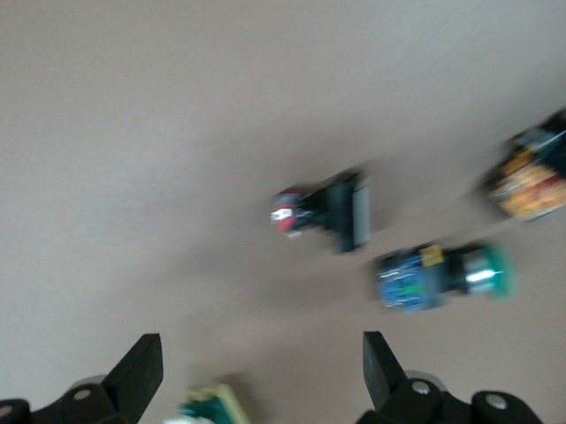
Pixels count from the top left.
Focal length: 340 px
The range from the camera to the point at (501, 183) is 20.7 cm.
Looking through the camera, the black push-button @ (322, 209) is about 22.8 cm away.
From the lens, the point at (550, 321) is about 25.0 cm away.
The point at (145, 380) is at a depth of 13.1 cm.
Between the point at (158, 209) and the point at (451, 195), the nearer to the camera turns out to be the point at (451, 195).
